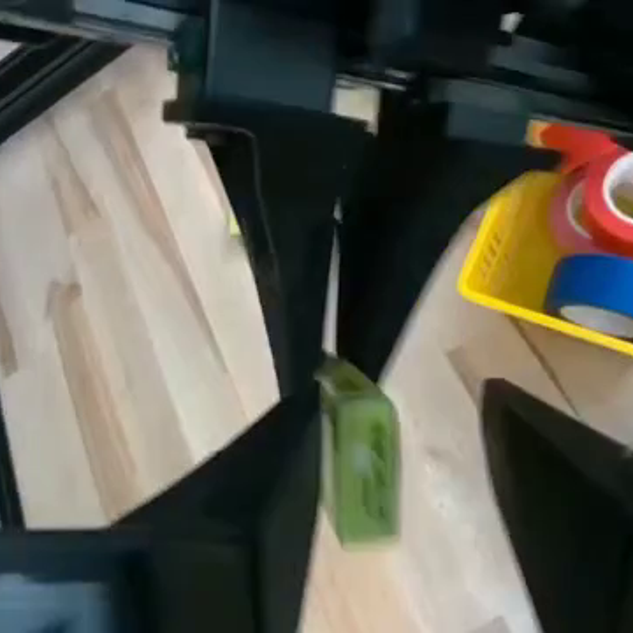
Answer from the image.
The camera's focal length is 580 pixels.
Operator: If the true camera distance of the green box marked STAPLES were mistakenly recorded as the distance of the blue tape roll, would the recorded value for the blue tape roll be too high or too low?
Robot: too low
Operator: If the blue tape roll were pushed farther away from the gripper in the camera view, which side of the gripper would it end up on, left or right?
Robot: right
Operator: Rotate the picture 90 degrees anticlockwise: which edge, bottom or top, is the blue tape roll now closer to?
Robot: top
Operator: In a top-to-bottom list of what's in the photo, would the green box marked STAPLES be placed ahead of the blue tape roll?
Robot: no
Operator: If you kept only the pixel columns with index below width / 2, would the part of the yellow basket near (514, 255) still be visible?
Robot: no
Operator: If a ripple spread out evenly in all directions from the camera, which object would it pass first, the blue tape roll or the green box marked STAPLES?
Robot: the green box marked STAPLES
